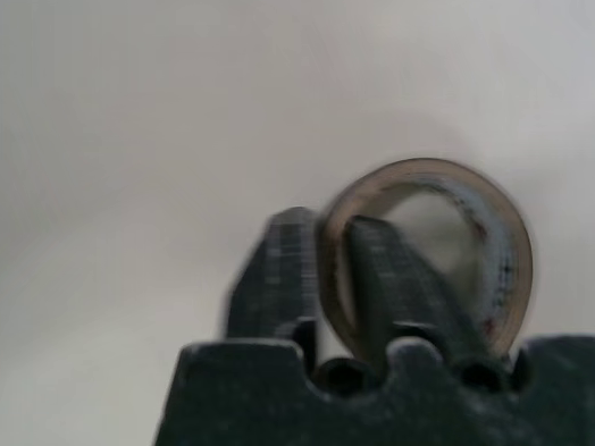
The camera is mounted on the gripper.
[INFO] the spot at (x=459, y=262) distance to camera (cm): 11.7
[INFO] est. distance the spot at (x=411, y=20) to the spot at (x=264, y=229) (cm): 6.4
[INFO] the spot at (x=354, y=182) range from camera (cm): 10.7
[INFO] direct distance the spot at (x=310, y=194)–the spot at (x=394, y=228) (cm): 2.1
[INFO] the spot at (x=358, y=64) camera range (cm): 11.0
